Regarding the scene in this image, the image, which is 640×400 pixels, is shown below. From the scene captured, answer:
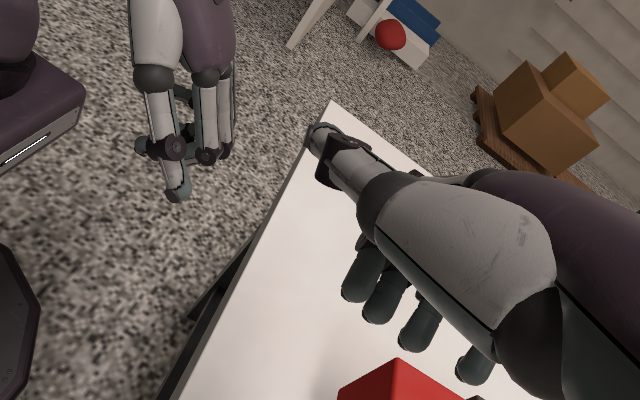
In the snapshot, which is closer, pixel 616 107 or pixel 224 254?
pixel 224 254

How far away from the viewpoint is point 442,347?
64.6 centimetres

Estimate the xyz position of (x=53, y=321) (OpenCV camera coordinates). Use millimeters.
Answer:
(-720, 328, 1155)

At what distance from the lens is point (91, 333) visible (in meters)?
1.190

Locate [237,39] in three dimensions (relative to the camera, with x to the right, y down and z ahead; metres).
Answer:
(-0.510, -0.993, 2.645)

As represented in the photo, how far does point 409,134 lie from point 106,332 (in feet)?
8.389

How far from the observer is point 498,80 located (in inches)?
238.90

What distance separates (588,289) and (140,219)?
1577 mm

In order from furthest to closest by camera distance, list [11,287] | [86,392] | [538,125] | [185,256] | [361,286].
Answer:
[538,125], [185,256], [86,392], [11,287], [361,286]

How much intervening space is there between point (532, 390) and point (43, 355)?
1316 millimetres

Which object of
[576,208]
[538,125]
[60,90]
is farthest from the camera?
[538,125]

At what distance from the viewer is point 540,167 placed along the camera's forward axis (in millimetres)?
4221

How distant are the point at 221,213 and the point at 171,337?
555 millimetres

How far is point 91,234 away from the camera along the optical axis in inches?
53.63

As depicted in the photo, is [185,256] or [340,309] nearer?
[340,309]

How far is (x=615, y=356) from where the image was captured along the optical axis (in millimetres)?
59

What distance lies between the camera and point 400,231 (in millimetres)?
103

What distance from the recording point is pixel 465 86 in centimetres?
498.5

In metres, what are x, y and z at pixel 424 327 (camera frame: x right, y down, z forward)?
(0.046, 0.056, 0.187)

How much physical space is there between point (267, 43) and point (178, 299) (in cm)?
198.9

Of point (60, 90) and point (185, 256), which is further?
point (185, 256)

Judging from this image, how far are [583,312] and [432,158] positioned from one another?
3265 mm

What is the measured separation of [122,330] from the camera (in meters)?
1.240
